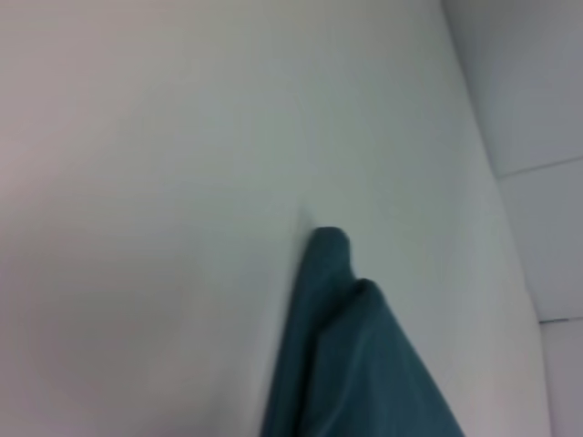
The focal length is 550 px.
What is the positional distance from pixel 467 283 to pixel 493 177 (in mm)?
417

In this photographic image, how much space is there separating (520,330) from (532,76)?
38.9 cm

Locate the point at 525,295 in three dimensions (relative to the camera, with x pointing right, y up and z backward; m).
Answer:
(0.434, -0.134, -1.015)

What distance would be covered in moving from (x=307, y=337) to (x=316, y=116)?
13.0 cm

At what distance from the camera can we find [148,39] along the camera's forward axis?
183mm

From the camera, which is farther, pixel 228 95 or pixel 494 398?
pixel 494 398

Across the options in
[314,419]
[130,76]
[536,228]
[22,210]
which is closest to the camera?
[22,210]

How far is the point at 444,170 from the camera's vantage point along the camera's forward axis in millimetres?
598

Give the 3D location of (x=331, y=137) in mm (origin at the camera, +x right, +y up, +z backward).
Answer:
(26, 48, -317)

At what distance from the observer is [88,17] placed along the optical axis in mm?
159

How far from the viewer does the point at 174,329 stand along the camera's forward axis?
167mm

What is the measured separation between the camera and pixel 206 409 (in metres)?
0.173

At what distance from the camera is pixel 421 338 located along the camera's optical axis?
1.287ft

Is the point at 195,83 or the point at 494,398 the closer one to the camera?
the point at 195,83

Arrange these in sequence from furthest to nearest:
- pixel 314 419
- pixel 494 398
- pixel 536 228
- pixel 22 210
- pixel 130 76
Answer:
pixel 536 228, pixel 494 398, pixel 314 419, pixel 130 76, pixel 22 210

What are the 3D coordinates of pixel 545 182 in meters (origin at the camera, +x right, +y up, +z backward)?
(0.437, 0.066, -0.942)

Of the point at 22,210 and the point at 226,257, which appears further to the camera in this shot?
the point at 226,257

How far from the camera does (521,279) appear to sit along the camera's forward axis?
3.293 feet

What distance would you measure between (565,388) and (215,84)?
1.028m

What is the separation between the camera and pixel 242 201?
0.217m

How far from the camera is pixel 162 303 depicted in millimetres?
165

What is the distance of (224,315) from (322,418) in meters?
0.060

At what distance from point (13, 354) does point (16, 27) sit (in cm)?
7.8
